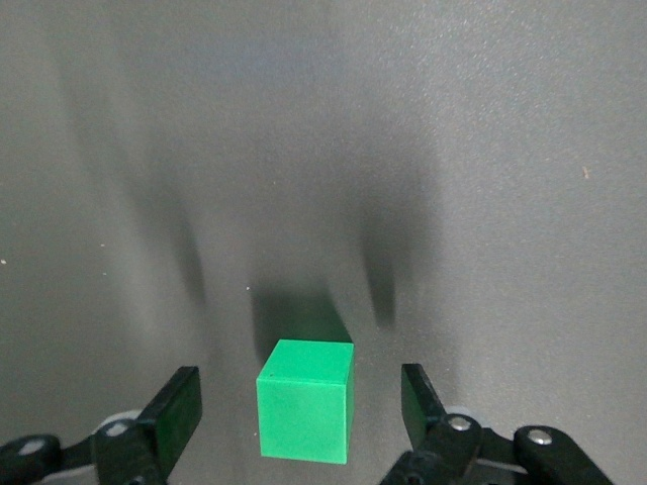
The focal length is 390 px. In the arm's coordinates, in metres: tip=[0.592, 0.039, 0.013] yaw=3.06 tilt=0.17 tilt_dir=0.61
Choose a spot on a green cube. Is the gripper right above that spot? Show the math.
Green cube: at (304, 383)
Going straight down, the gripper lands at: (302, 394)
Error right in the image ≈ 0.005 m
Error up in the image ≈ 0.016 m
Image right, in the arm's axes = (cos(yaw), sin(yaw)) = (cos(3.06), sin(3.06)) = (-0.997, 0.082)
Image up, in the arm's axes = (-sin(yaw), cos(yaw)) = (-0.082, -0.997)
Move = error right × image right + error up × image up = 0.005 × (-0.997, 0.082) + 0.016 × (-0.082, -0.997) = (-0.006, -0.016) m
Goal = tip + move = (0.592, 0.039) + (-0.006, -0.016) = (0.586, 0.023) m
Length of the move = √((-0.006)² + (-0.016)²) = 0.017 m
Lined up (within 0.02 m)? 0.017 < 0.02, so yes
